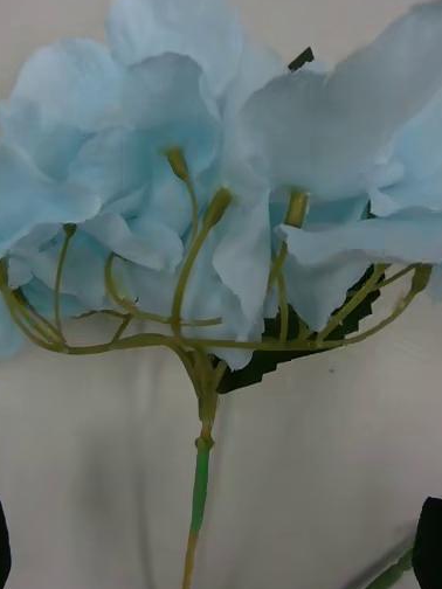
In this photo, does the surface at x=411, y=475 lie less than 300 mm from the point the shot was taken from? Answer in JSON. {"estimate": true}
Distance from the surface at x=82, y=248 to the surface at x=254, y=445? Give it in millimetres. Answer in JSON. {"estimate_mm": 95}
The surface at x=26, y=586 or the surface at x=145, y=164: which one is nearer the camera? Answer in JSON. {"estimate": "surface at x=145, y=164"}
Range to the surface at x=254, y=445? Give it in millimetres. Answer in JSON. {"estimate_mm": 172}
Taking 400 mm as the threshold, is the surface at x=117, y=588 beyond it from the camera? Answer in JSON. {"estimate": false}
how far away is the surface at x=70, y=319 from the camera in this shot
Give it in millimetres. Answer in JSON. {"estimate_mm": 153}
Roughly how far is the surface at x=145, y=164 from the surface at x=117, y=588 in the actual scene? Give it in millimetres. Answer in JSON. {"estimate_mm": 151}
